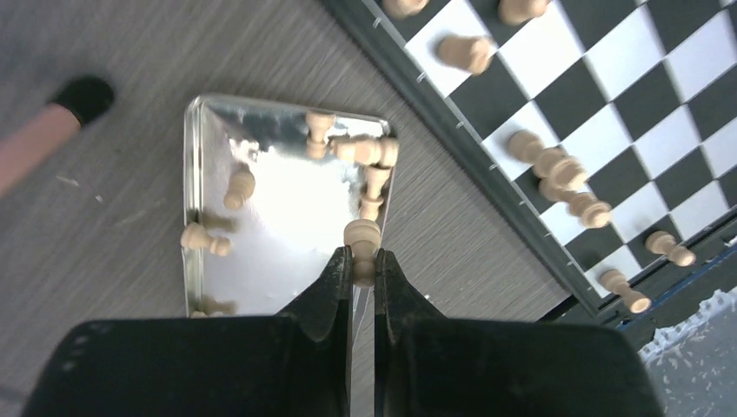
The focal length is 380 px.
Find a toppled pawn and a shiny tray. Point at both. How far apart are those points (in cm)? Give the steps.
Toppled pawn: pixel (661, 245), depth ≈ 26.4 cm
Shiny tray: pixel (282, 232), depth ≈ 25.1 cm
Gap across the image ≈ 26.5 cm
Depth gap = 26.4 - 25.1 = 1.3 cm
Total distance = sqrt(gap across the image^2 + depth gap^2) = sqrt(26.5^2 + 1.3^2) = 26.5 cm
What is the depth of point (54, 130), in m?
0.168
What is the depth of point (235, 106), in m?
0.211
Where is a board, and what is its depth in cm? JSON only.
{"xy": [610, 76], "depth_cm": 21.1}
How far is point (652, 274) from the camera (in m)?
0.289
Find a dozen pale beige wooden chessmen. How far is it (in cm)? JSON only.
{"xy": [361, 234], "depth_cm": 15.4}
